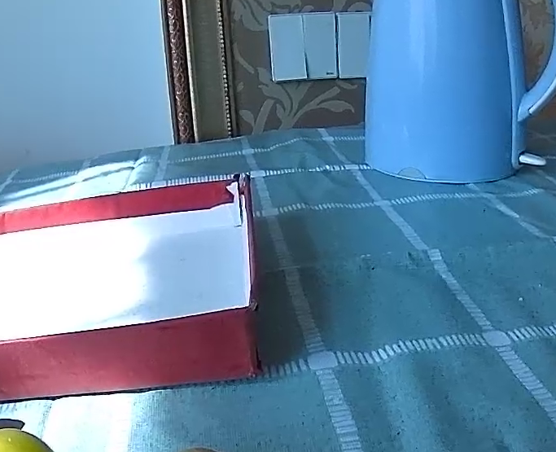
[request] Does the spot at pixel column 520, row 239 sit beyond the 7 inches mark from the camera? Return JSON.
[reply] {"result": true}
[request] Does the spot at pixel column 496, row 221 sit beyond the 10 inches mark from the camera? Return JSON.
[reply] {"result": true}
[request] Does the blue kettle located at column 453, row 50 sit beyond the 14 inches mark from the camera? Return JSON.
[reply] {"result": true}
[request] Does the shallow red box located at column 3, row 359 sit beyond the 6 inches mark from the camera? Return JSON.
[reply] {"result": true}
